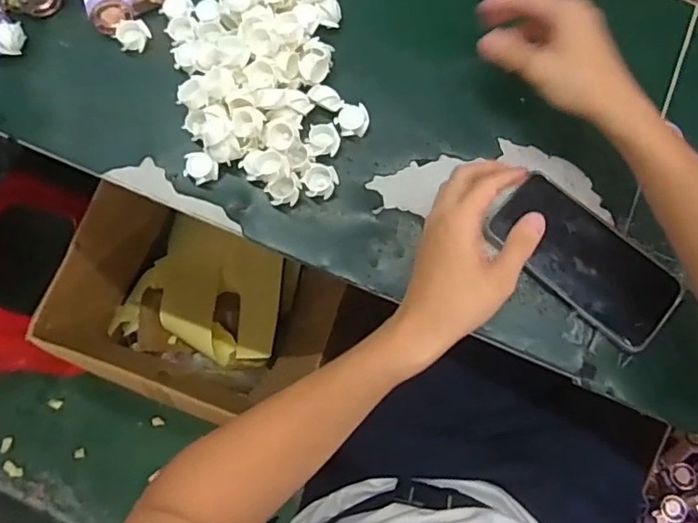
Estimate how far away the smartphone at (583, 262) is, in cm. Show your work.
Opposite edges: (499, 198), (662, 327)
Real size parallel to the image plane ≈ 18.5 cm
Apparent size = √((662 - 499)² + (327 - 198)²) = 208 px
Focal length ≈ 550 px
Distance = focal length × real size / apparent size = 550 × 18.5 / 208 = 48.9 cm
